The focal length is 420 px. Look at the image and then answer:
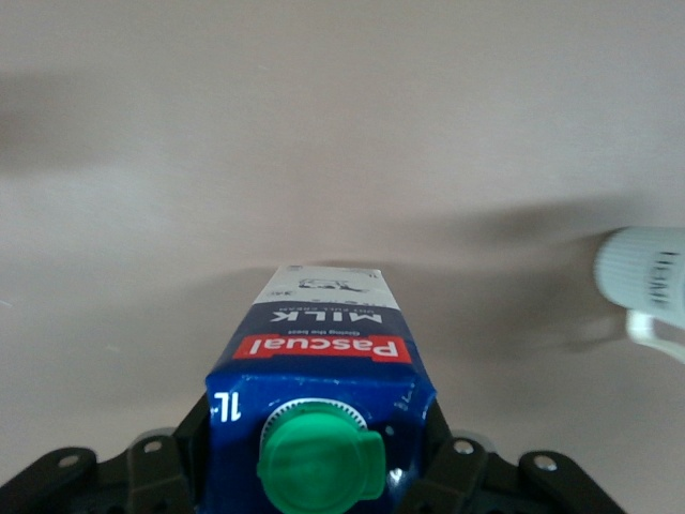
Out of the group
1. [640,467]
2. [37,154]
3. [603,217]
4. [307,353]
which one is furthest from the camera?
[640,467]

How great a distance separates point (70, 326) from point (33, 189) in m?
0.118

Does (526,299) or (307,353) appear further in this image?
(526,299)

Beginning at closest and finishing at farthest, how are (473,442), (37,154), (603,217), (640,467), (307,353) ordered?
(473,442)
(307,353)
(37,154)
(603,217)
(640,467)

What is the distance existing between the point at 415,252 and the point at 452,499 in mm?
292

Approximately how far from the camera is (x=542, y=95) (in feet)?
1.178

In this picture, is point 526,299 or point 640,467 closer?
point 526,299

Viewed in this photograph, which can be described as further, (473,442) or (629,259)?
(629,259)

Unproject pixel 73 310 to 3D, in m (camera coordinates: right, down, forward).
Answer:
(-0.235, 0.042, 0.354)

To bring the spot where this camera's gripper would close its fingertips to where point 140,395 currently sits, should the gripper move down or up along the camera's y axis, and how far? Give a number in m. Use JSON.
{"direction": "down", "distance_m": 0.057}

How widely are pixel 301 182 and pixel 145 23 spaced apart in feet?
0.578

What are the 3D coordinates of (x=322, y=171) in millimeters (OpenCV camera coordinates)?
(-20, -77, 354)

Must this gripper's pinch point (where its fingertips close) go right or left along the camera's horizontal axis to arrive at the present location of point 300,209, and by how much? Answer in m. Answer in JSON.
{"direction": "left", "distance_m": 0.029}

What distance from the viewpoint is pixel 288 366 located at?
0.407 feet

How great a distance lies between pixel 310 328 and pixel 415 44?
0.290 meters

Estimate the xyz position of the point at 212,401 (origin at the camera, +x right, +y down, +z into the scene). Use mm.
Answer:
(-38, 40, 119)

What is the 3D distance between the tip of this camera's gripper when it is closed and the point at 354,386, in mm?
53

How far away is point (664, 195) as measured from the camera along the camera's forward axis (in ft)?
1.244

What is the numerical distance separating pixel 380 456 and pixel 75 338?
1.130 ft

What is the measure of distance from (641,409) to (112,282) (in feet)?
1.675

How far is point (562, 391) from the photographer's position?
1.301ft

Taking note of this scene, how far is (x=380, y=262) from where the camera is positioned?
36.8cm

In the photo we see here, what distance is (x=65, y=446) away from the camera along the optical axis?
1.210 ft

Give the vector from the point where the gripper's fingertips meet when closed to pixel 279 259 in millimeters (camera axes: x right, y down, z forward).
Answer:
(-47, -64, 197)

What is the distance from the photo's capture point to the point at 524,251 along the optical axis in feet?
1.233

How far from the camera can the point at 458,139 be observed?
14.13 inches

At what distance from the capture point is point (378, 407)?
121 mm
